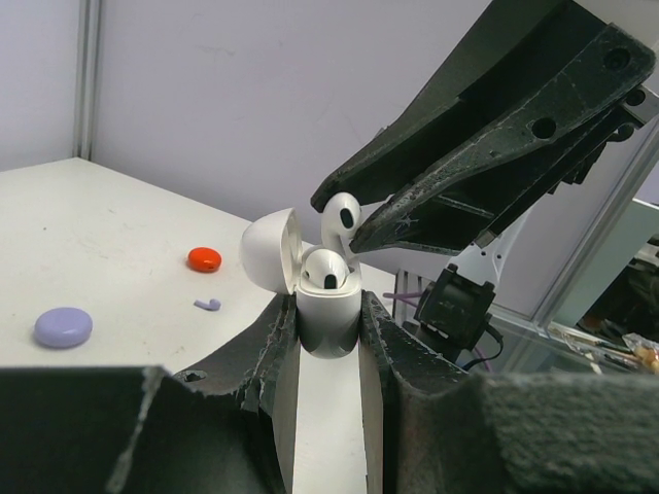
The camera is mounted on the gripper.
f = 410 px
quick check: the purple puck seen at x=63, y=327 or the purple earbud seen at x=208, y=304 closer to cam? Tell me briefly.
Should be the purple puck.
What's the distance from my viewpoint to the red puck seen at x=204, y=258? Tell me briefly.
59.5 centimetres or so.
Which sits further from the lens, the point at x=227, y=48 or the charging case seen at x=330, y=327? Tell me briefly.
The point at x=227, y=48, by depth.
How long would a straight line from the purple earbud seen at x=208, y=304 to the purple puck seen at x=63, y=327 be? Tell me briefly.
~16.9 centimetres
